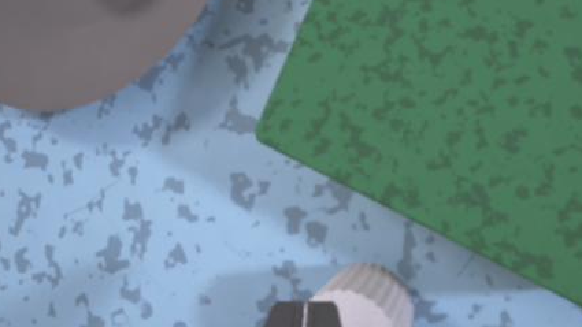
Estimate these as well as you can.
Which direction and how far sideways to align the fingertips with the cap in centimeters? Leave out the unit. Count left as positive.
-1.5
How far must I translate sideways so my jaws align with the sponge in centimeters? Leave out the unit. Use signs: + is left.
-5.1
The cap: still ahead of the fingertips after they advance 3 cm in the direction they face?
No
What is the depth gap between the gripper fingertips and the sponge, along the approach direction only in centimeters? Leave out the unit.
3.6
